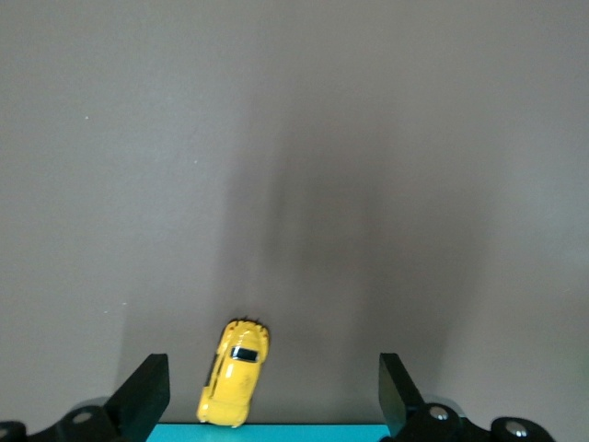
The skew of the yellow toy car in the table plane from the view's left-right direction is 71 deg.
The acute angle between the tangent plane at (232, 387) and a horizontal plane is 9 deg.
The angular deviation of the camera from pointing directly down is 13 deg.
